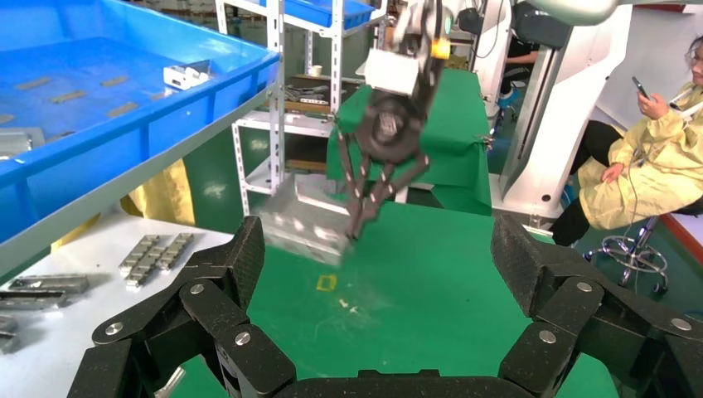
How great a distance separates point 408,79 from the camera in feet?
1.00

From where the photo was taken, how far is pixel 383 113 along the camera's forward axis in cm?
32.8

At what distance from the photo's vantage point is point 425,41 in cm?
30.8
